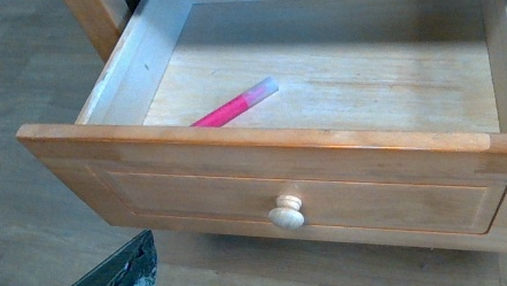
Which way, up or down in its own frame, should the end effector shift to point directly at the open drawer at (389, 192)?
down
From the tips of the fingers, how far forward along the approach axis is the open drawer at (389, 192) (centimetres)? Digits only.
17.3
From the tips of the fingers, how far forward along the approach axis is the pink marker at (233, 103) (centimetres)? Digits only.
31.8
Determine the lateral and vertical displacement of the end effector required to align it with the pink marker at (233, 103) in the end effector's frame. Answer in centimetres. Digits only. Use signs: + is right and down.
(-7.0, 11.9)
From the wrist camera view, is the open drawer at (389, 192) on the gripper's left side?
No.
